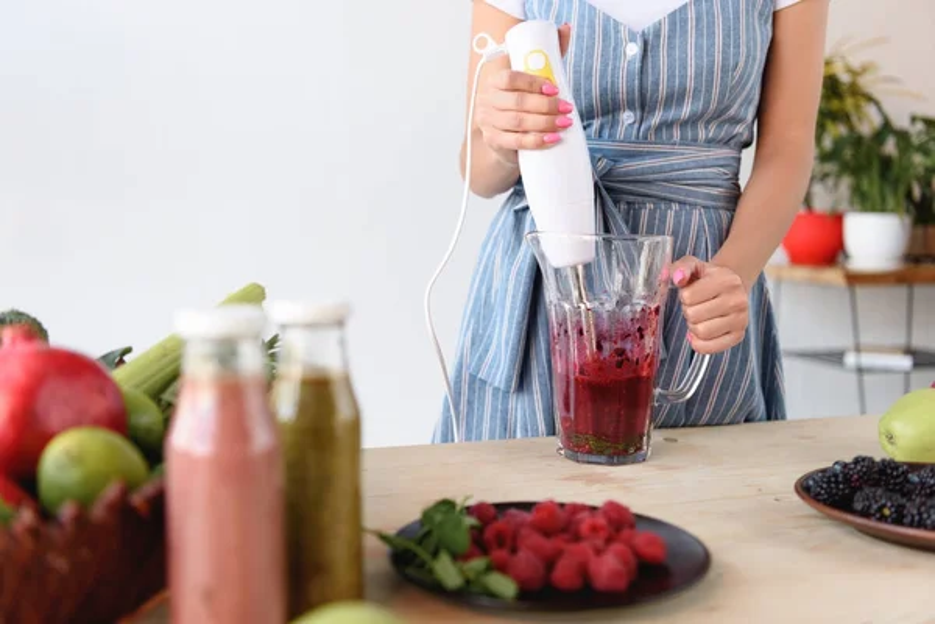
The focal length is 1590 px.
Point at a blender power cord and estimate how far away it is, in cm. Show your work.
Position in the image: (466, 195)
Endpoints: (454, 439), (482, 33)
Apparent size = sqrt((482 - 454)^2 + (439 - 33)^2) = 407 px
Actual size: about 42.0 cm
Distance = focal length * actual size / apparent size = 1590 * 42.0 / 407 = 164.1 cm
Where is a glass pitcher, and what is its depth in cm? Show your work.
Position in the image: (608, 340)
Endpoints: (600, 234), (614, 464)
Apparent size = sqrt((614 - 600)^2 + (464 - 234)^2) = 230 px
Actual size: about 22.4 cm
Distance = focal length * actual size / apparent size = 1590 * 22.4 / 230 = 154.9 cm
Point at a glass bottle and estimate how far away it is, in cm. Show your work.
Position in the image: (318, 454)
Endpoints: (309, 304), (328, 601)
Apparent size = sqrt((328 - 309)^2 + (601 - 304)^2) = 298 px
Actual size: about 20.2 cm
Distance = focal length * actual size / apparent size = 1590 * 20.2 / 298 = 107.8 cm
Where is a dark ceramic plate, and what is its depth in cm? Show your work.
Position in the image: (586, 599)
Endpoints: (399, 574), (708, 568)
Apparent size = sqrt((708 - 399)^2 + (574 - 568)^2) = 309 px
Actual size: about 22.6 cm
Distance = focal length * actual size / apparent size = 1590 * 22.6 / 309 = 116.3 cm
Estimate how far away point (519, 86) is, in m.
1.568
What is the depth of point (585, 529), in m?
1.185
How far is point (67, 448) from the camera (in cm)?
108.9
